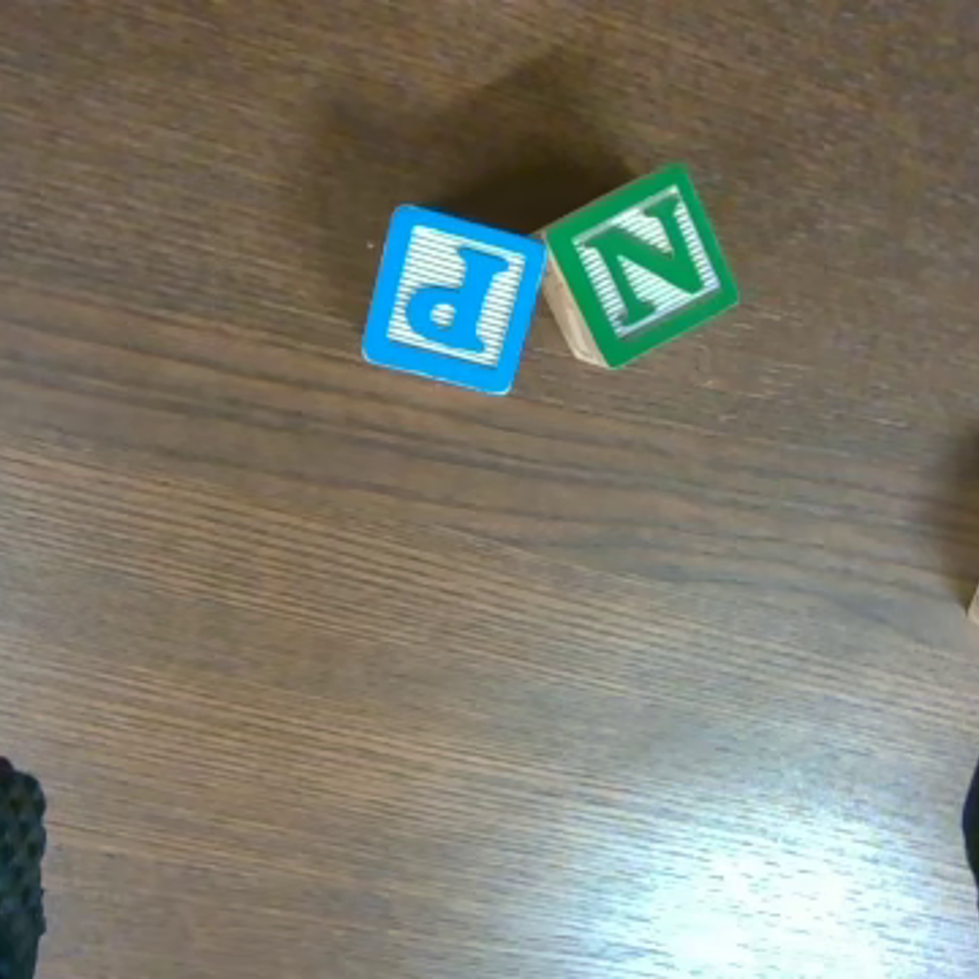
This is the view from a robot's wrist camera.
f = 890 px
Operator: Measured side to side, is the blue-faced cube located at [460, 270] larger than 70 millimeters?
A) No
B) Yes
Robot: A)
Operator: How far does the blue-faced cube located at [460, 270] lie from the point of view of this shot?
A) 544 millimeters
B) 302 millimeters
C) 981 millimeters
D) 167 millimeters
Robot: D)
